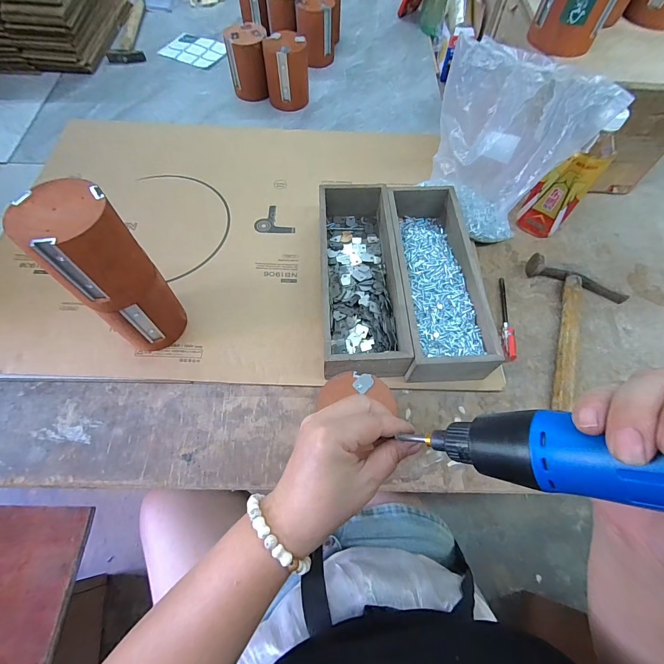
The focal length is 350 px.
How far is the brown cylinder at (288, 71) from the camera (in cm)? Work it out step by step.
Edge pixels: (283, 30), (290, 112)
Actual size ≈ 15.6 cm
Apparent size = √((290 - 283)² + (112 - 30)²) = 82 px
Depth = focal length × actual size / apparent size = 350 × 15.6 / 82 = 66.6 cm
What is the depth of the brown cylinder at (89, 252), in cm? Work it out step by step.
Edge pixels: (33, 187), (146, 292)
Actual size ≈ 14.6 cm
Apparent size = √((146 - 33)² + (292 - 187)²) = 154 px
Depth = focal length × actual size / apparent size = 350 × 14.6 / 154 = 33.2 cm
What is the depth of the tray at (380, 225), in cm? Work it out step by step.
Edge pixels: (363, 184), (369, 373)
Actual size ≈ 25.8 cm
Apparent size = √((369 - 363)² + (373 - 184)²) = 189 px
Depth = focal length × actual size / apparent size = 350 × 25.8 / 189 = 47.8 cm
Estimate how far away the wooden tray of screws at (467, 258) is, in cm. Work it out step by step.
Edge pixels: (437, 186), (454, 380)
Actual size ≈ 26.8 cm
Apparent size = √((454 - 437)² + (380 - 186)²) = 195 px
Depth = focal length × actual size / apparent size = 350 × 26.8 / 195 = 48.1 cm
